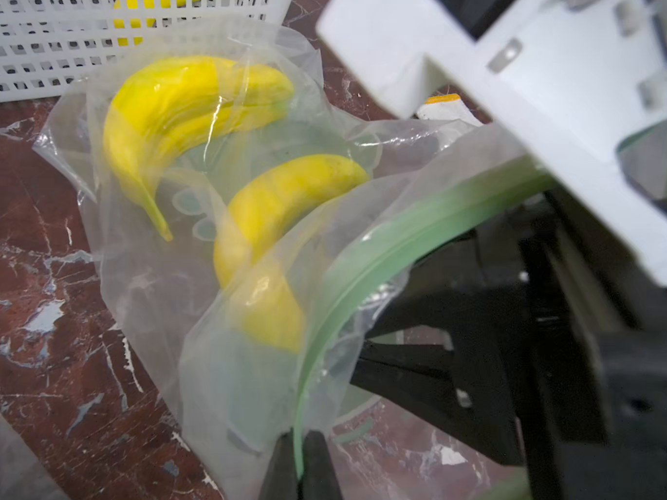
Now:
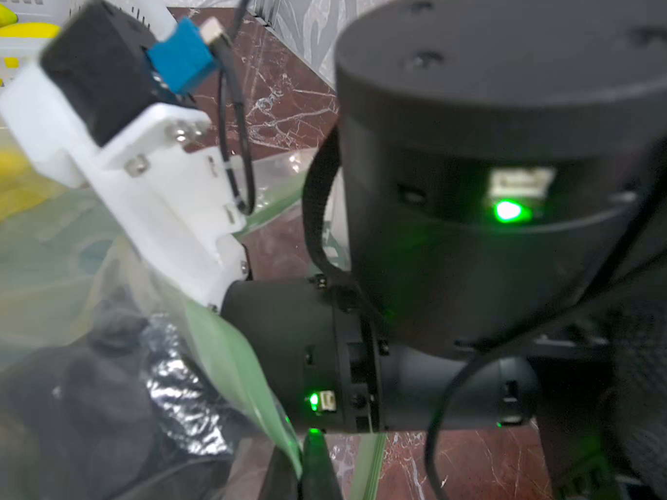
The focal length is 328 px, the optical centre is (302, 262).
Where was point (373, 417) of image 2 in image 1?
moved
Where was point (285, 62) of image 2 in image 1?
hidden
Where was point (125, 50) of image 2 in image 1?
moved
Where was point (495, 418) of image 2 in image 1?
moved
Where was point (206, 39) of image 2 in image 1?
out of view
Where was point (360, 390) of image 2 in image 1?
moved
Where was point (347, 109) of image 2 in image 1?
moved
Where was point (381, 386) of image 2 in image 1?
moved
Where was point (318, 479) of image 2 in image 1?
on the gripper
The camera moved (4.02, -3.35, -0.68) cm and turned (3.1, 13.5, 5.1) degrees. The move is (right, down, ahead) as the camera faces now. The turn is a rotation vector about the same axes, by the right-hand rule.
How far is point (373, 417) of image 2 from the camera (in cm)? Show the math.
In image 1: it moved, so can't triangulate
Depth by eye ≈ 10.5 cm
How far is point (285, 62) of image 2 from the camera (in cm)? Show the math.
In image 1: hidden, so can't triangulate
Depth by eye ≈ 52.4 cm
